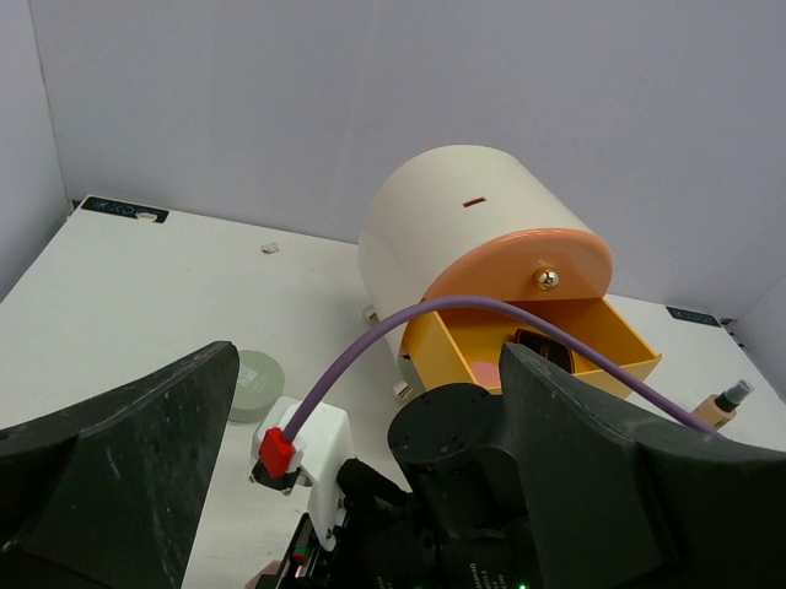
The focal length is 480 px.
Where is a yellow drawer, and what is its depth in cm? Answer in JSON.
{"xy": [451, 344], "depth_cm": 40.4}
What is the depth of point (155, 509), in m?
0.100
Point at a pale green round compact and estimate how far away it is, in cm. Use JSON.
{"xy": [260, 377], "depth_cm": 50.2}
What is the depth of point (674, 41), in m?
0.592
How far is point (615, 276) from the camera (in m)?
0.847
